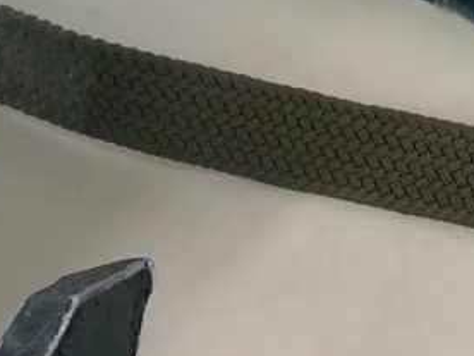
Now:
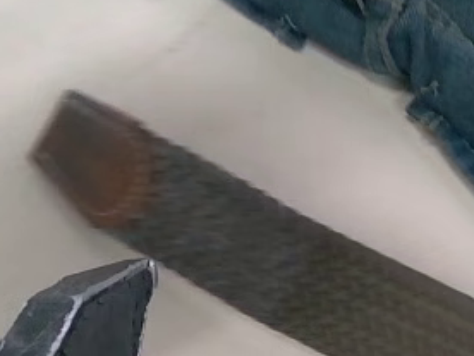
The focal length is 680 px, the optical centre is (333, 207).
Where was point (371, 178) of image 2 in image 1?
[185, 5]
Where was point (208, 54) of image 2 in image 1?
out of view
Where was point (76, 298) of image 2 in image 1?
on the gripper
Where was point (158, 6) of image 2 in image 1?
out of view
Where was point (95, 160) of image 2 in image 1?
out of view
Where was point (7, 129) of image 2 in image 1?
out of view
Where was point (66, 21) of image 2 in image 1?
out of view
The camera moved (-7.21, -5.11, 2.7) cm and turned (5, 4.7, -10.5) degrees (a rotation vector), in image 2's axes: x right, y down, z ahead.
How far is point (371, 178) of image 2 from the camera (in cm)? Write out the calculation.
Match in image 1: (185, 5)
Lens distortion: small
Corrected for the turn = (185, 5) rotated by (-5, -4.7, 10.5) degrees = (164, 36)
Disparity in x = 164 - 371 = -207 px
Pixels from centre = 164 - 333 = -169 px
Depth = (focal length * move right - pixels from centre * move ahead) / disparity = (680 * (-7.21) - (-169) * 2.7) / (-207) = (-4902.8 - (-456.3)) / (-207) = -4446.5 / (-207) = 21.5 cm
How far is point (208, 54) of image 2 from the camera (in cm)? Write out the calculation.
Match in image 1: out of view, so can't triangulate
Depth ~ 22.4 cm
